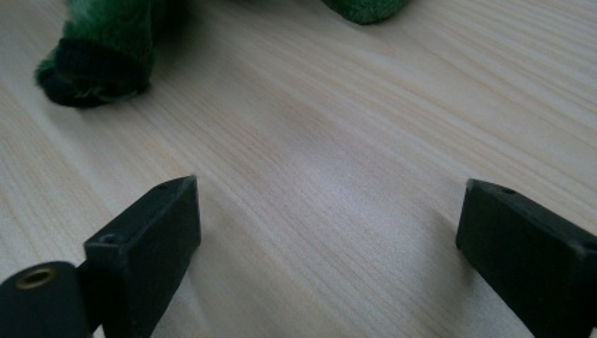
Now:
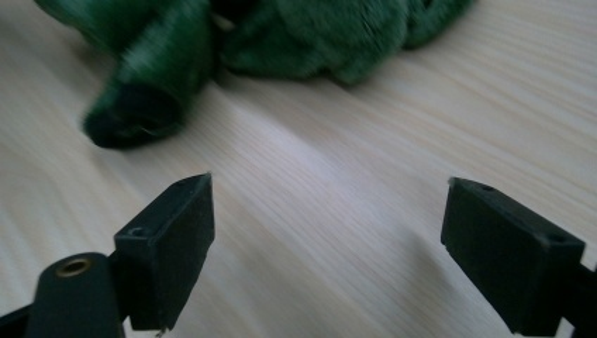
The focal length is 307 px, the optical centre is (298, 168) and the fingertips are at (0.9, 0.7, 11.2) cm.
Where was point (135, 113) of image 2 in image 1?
[83, 76]
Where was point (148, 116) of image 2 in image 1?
[99, 79]
